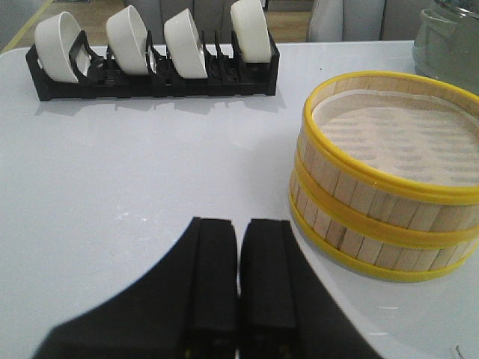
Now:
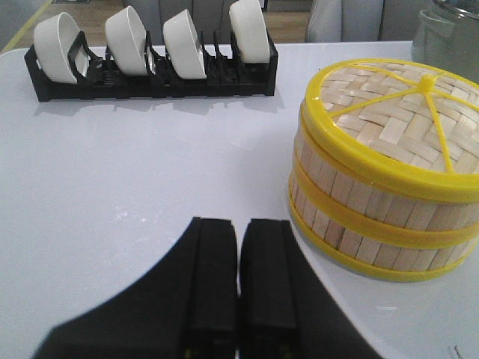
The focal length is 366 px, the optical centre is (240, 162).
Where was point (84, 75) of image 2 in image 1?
[85, 74]
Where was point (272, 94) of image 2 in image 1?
[273, 94]
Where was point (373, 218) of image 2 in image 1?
[375, 219]
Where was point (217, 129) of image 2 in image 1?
[218, 129]
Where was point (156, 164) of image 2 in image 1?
[157, 164]
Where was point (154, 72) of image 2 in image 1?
[155, 72]
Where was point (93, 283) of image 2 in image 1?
[95, 282]
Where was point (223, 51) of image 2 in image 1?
[224, 50]
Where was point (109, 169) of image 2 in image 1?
[110, 168]
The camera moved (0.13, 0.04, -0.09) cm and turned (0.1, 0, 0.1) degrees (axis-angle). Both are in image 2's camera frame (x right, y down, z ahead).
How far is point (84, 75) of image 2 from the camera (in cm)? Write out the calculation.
Match in image 1: (85, 74)
Lens distortion: small
With the camera's turn undone = (85, 74) rotated by (-0.1, 0, -0.1) degrees = (85, 75)
Parallax in x = 85 - 84 = 1 px, too small to triangulate
Depth by eye ≈ 63.0 cm
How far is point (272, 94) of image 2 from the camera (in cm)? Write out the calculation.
Match in image 1: (273, 94)
Lens distortion: small
With the camera's turn undone = (273, 94) rotated by (-0.1, 0, -0.1) degrees = (273, 95)
Parallax in x = 273 - 272 = 1 px, too small to triangulate
Depth by eye ≈ 66.1 cm
